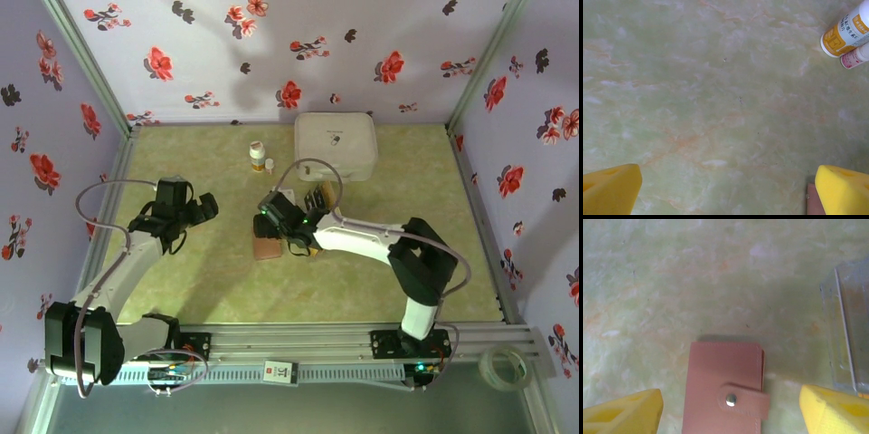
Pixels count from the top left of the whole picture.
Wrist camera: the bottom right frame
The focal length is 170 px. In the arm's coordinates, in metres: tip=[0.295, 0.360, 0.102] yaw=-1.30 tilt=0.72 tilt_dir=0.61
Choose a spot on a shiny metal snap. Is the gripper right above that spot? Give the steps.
Shiny metal snap: pixel (731, 399)
Going straight down, the gripper lands at: (752, 384)
Error right in the image ≈ -0.019 m
Error up in the image ≈ -0.013 m
Image right, in the arm's axes = (cos(yaw), sin(yaw)) = (cos(-1.30), sin(-1.30)) = (0.267, -0.964)
Image up, in the arm's axes = (-sin(yaw), cos(yaw)) = (0.964, 0.267)
Move = error right × image right + error up × image up = -0.019 × (0.267, -0.964) + (-0.013) × (0.964, 0.267) = (-0.018, 0.015) m
Target = tip + move = (0.295, 0.360) + (-0.018, 0.015) = (0.277, 0.375) m
Distance to move = √((-0.018)² + 0.015²) = 0.023 m
Lined up (within 0.02 m)? 0.023 ≥ 0.02, so no
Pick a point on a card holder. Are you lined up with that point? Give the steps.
Card holder: pixel (723, 391)
Going straight down, the gripper lands at: (752, 384)
Error right in the image ≈ -0.026 m
Error up in the image ≈ -0.006 m
Image right, in the arm's axes = (cos(yaw), sin(yaw)) = (cos(-1.30), sin(-1.30)) = (0.267, -0.964)
Image up, in the arm's axes = (-sin(yaw), cos(yaw)) = (0.964, 0.267)
Move = error right × image right + error up × image up = -0.026 × (0.267, -0.964) + (-0.006) × (0.964, 0.267) = (-0.013, 0.023) m
Target = tip + move = (0.295, 0.360) + (-0.013, 0.023) = (0.282, 0.383) m
Distance to move = √((-0.013)² + 0.023²) = 0.026 m
Lined up (within 0.02 m)? 0.026 ≥ 0.02, so no
